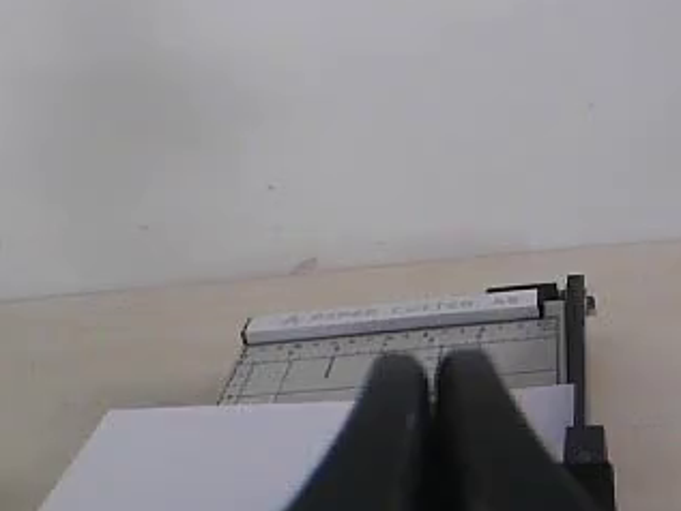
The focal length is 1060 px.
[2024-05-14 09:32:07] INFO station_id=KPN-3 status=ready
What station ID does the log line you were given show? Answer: The station ID in the log line is KPN-3.
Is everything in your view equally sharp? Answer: No, the dark gripper fingers close to the camera are blurry, while things farther away are clearer.
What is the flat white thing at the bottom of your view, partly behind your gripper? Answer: A sheet of paper
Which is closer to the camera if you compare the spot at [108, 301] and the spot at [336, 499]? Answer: the spot at [336, 499]
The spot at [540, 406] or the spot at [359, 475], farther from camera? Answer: the spot at [540, 406]
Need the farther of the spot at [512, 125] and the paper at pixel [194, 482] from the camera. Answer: the spot at [512, 125]
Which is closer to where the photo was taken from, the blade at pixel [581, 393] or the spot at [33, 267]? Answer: the blade at pixel [581, 393]
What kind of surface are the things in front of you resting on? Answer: A pale, wood-toned tabletop
